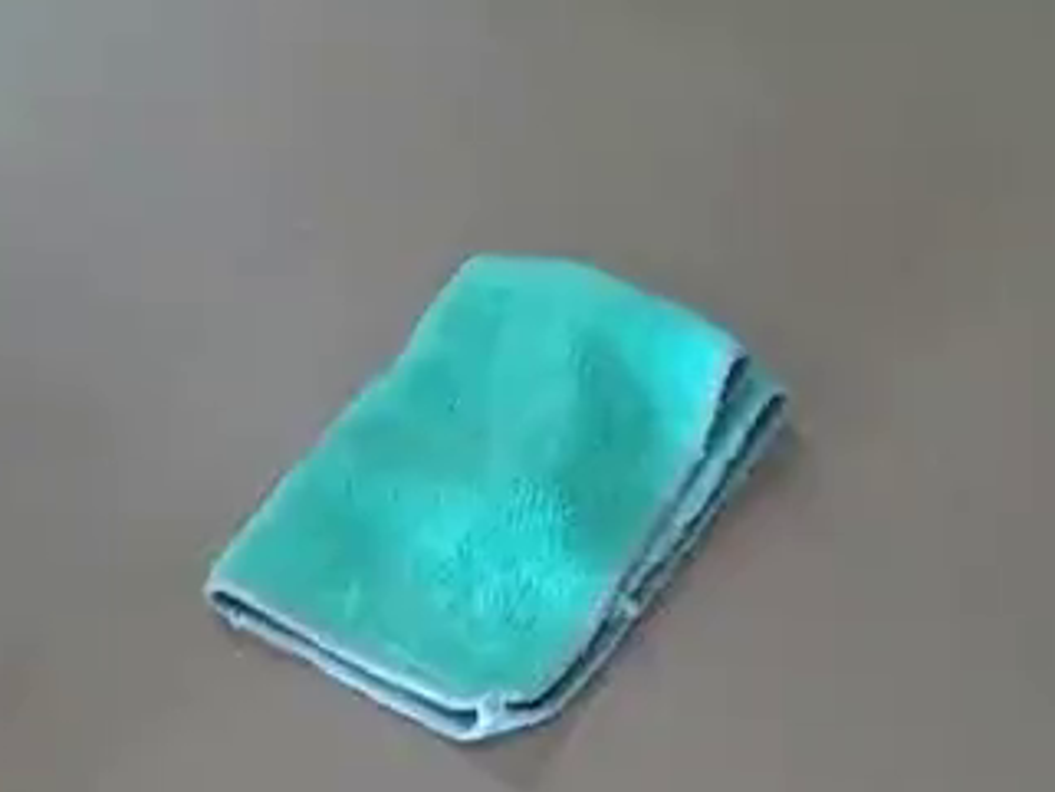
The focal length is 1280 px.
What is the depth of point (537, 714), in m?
0.33
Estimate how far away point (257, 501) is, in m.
0.40
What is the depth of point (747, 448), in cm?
36.6
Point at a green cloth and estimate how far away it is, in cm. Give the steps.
Pixel: (494, 507)
Endpoints: (353, 683), (653, 296)
Size in the image = sqrt((653 - 353)^2 + (683 - 296)^2) = 490 px
True size: about 14.4 cm
Distance = focal length * true size / size in the image = 1280 * 14.4 / 490 = 37.6 cm
